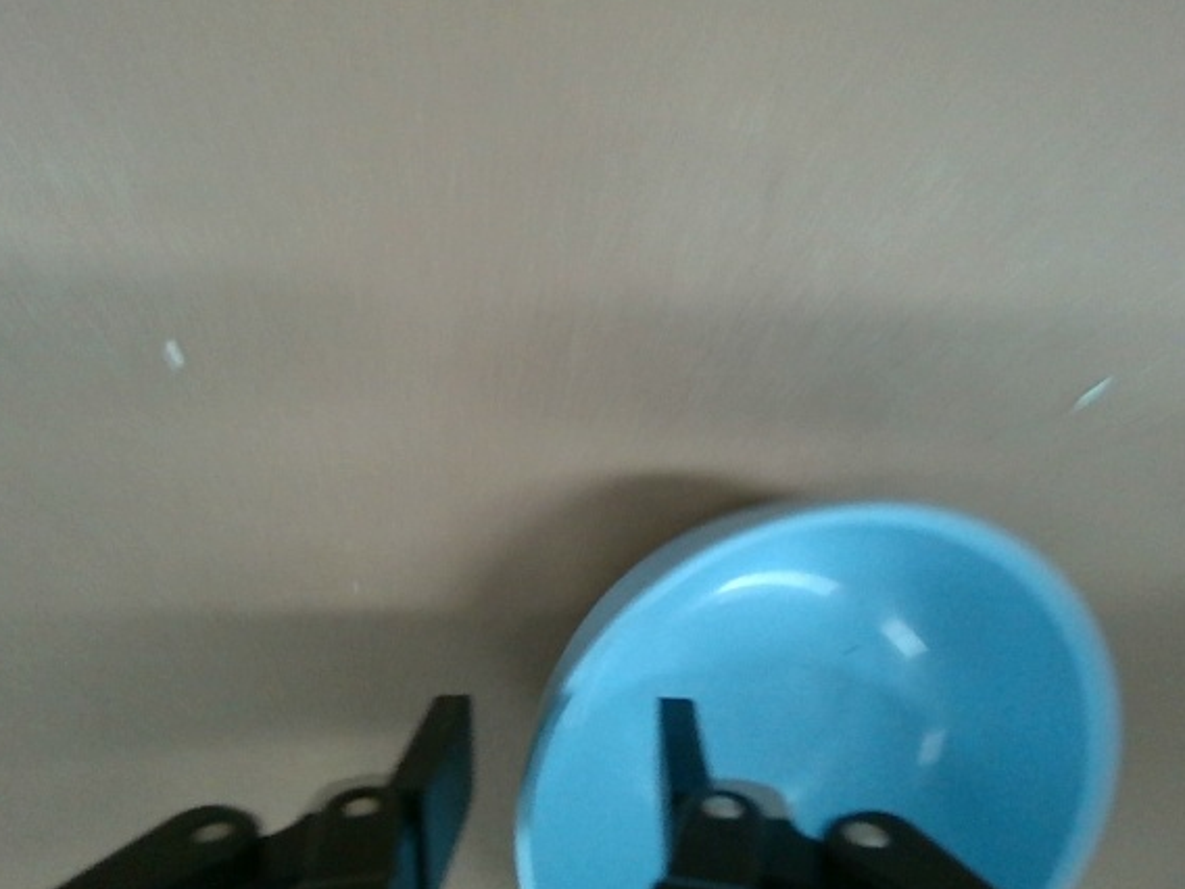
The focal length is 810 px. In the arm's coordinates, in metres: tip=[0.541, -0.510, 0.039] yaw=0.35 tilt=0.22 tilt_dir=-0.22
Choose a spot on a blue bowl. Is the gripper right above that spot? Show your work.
Blue bowl: pixel (887, 691)
Spot straight below the gripper: (555, 751)
Offset right in the picture ≈ 0.085 m
Offset up in the picture ≈ -0.002 m
Picture right, in the arm's axes = (cos(yaw), sin(yaw)) = (cos(0.35), sin(0.35)) = (0.939, 0.343)
Picture up, in the arm's axes = (-sin(yaw), cos(yaw)) = (-0.343, 0.939)
Move = offset right · picture right + offset up · picture up = 0.085 · (0.939, 0.343) + (-0.002) · (-0.343, 0.939) = (0.081, 0.027) m
Target = tip + move = (0.541, -0.510) + (0.081, 0.027) = (0.622, -0.483) m
Distance to move = √(0.081² + 0.027²) = 0.085 m
Lined up (within 0.02 m)? 0.085 ≥ 0.02, so no
